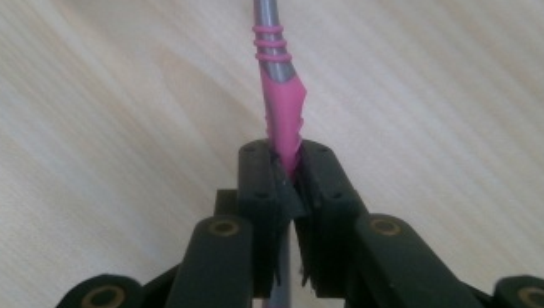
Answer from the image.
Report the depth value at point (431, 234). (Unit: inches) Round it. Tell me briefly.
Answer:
6 inches from the camera.
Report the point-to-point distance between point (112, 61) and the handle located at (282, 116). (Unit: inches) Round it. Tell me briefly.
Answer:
Just about 4 inches.
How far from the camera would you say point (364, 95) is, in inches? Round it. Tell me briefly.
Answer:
Roughly 6 inches from the viewpoint.
